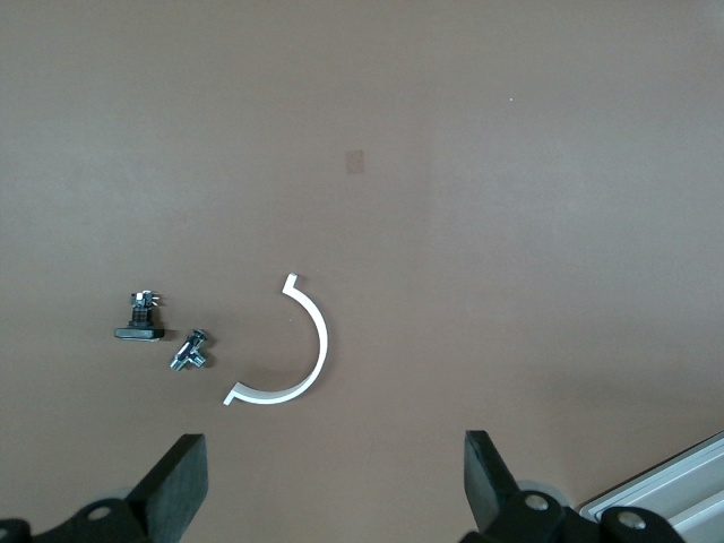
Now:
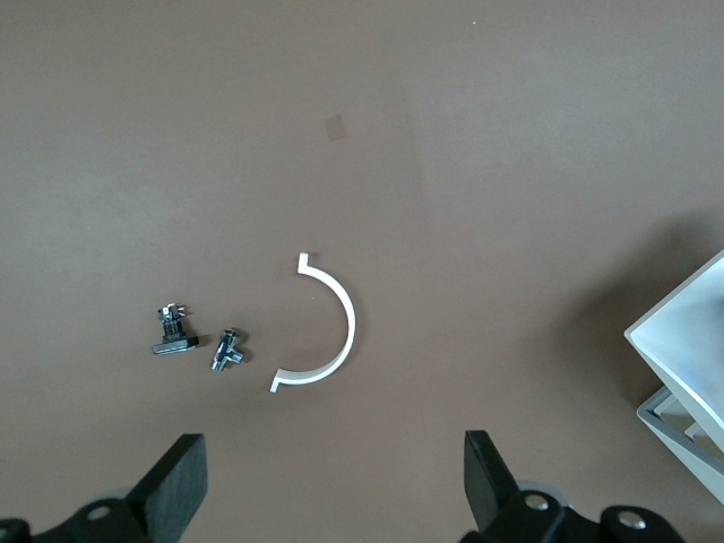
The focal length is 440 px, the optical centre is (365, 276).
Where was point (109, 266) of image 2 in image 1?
[94, 237]
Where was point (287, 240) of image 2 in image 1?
[280, 257]
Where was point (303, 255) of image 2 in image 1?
[292, 276]
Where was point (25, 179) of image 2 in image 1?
[34, 130]
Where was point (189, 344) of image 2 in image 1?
[154, 335]
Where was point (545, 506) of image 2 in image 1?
on the gripper
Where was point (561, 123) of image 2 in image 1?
[570, 214]
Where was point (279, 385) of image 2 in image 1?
[234, 399]
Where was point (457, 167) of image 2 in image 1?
[462, 230]
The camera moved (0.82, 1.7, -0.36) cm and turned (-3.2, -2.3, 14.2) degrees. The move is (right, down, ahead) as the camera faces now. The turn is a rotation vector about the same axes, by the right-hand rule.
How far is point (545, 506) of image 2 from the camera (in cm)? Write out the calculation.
In image 1: it moves with the camera, so can't triangulate
Depth: about 10.2 cm
